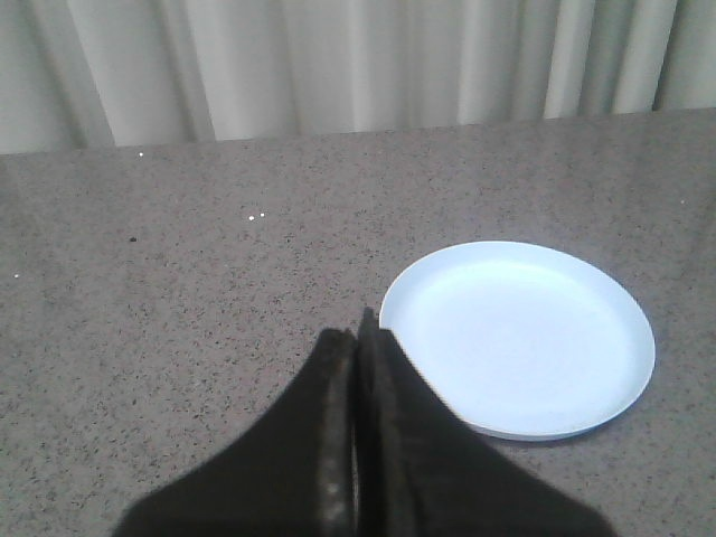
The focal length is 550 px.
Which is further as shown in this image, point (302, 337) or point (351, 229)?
point (351, 229)

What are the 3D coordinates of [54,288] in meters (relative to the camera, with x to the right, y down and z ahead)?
(-0.270, 0.039, 0.489)

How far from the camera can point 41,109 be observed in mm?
694

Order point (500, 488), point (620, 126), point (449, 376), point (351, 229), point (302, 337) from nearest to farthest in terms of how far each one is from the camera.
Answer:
point (500, 488), point (449, 376), point (302, 337), point (351, 229), point (620, 126)

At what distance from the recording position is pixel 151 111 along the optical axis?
2.263 feet

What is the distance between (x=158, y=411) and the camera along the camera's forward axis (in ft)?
1.227

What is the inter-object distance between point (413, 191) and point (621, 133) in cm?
26.3

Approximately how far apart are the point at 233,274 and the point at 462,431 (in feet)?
1.394

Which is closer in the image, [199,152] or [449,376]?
[449,376]

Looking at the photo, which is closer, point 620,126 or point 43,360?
point 43,360

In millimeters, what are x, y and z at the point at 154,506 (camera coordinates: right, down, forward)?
(-21, 27, 58)

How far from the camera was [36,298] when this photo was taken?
0.480 m

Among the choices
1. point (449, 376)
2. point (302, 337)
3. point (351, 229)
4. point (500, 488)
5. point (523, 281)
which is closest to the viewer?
point (500, 488)

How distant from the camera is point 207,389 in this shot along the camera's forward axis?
1.265 feet

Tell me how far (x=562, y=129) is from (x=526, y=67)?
0.089m

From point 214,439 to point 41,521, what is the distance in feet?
0.339

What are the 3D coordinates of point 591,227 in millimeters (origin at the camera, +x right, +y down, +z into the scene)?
(211, -15, 500)

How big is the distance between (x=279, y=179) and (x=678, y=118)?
477 millimetres

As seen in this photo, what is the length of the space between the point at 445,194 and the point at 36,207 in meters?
0.443

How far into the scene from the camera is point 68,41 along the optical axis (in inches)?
25.50

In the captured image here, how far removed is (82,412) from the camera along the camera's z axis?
0.379 meters

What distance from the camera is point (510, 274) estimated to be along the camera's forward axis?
45.8 centimetres

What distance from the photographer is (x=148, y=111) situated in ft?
2.260
